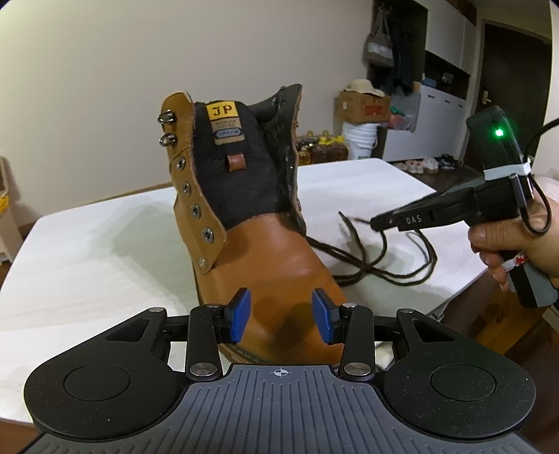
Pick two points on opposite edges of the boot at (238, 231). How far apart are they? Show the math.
True size ≈ 10.7 cm
Opposite edges: (184, 243), (302, 219)
Apparent size = sqrt((302 - 184)^2 + (243 - 219)^2) = 120 px
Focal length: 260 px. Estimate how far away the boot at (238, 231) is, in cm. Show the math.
Distance from the camera = focal length * true size / apparent size = 260 * 10.7 / 120 = 23.2 cm
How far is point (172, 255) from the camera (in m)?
0.309
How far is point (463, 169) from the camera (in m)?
2.848
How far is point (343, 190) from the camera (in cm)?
48.8
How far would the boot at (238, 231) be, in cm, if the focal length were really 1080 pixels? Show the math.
Distance from the camera = focal length * true size / apparent size = 1080 * 10.7 / 120 = 96.3 cm
